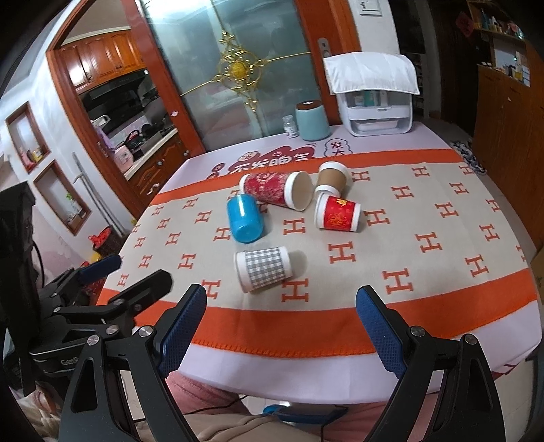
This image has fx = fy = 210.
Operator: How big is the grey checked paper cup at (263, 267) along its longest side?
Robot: 8.6 cm
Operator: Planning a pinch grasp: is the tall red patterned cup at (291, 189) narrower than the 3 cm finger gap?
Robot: no
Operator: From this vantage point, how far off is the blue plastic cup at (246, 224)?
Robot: 41.2 cm
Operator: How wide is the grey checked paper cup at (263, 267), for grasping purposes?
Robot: 5.9 cm
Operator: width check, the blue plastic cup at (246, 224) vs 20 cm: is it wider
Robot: no
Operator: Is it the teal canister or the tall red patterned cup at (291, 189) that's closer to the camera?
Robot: the tall red patterned cup
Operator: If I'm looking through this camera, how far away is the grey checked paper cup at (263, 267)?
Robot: 32.6 cm
